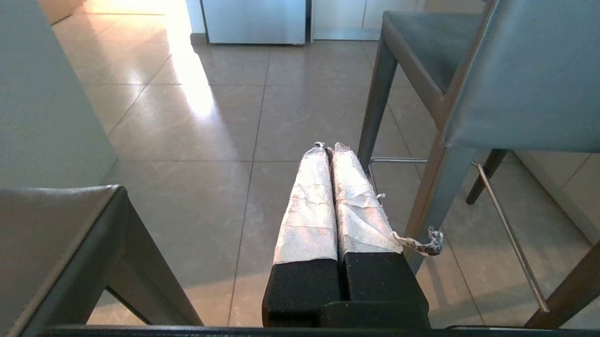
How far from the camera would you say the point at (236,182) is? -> 1.028m
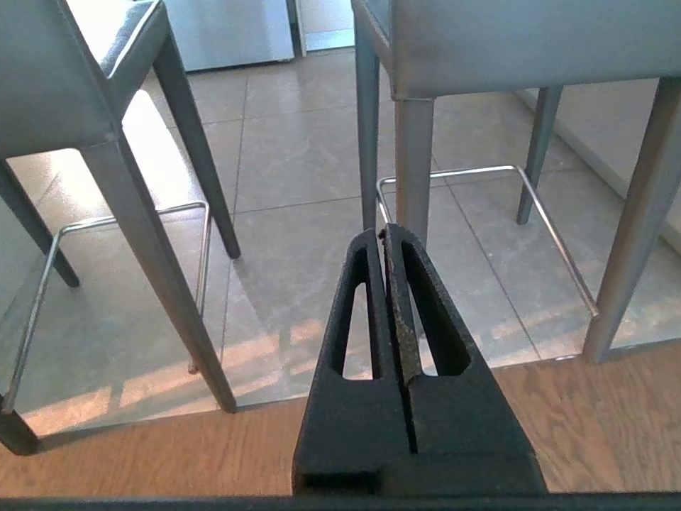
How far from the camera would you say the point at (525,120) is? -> 1.519m
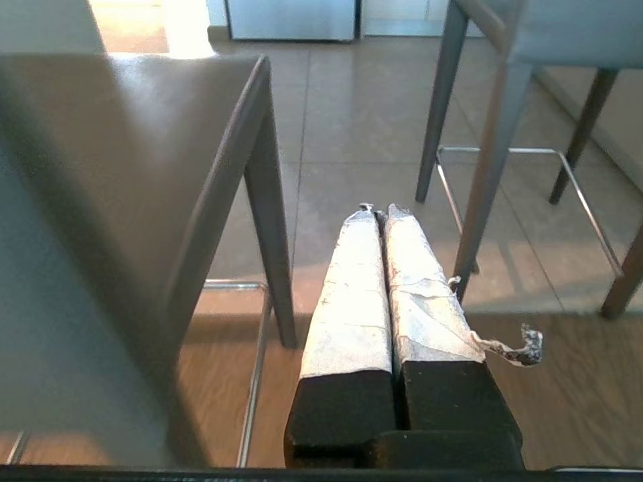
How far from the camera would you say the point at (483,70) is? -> 1.905m
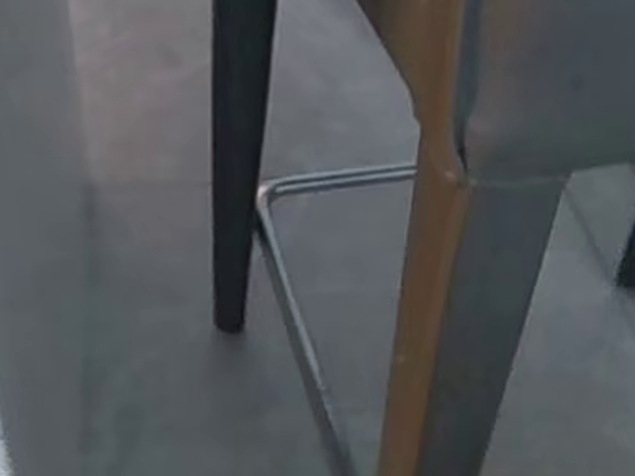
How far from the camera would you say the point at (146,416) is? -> 0.895m
